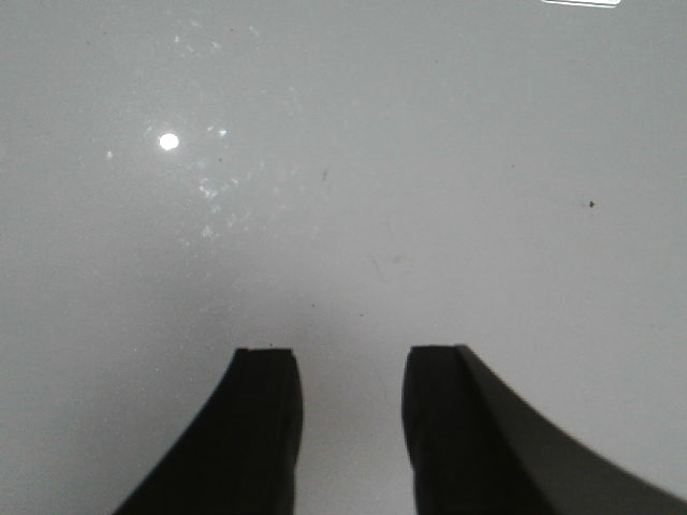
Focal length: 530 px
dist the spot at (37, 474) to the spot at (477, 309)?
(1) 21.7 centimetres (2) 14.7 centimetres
1

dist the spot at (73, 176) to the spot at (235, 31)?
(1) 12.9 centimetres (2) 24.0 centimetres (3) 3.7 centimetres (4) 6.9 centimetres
1

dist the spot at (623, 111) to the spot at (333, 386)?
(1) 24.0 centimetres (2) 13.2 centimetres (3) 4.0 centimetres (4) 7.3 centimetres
1

